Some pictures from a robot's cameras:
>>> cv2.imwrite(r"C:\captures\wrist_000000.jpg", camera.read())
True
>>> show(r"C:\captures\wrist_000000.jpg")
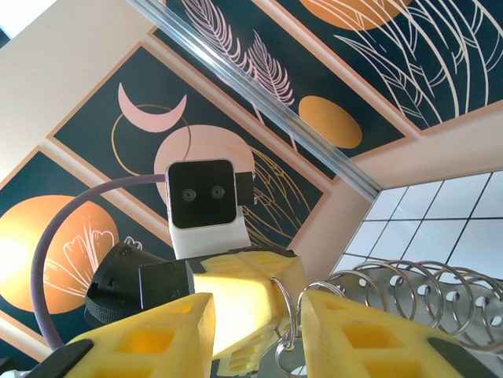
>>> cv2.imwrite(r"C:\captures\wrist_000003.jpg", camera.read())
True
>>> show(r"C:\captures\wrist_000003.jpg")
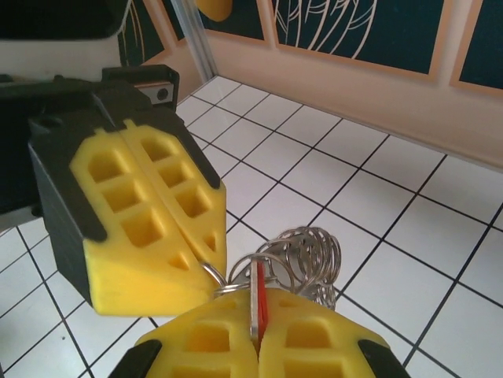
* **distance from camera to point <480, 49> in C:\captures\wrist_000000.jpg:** 406 mm
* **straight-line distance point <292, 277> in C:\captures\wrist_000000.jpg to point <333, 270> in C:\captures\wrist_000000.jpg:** 685 mm
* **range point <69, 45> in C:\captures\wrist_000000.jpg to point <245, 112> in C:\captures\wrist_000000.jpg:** 448 mm
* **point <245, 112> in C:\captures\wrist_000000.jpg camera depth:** 821 mm
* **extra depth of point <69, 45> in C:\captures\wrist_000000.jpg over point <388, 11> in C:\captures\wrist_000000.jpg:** 288 mm
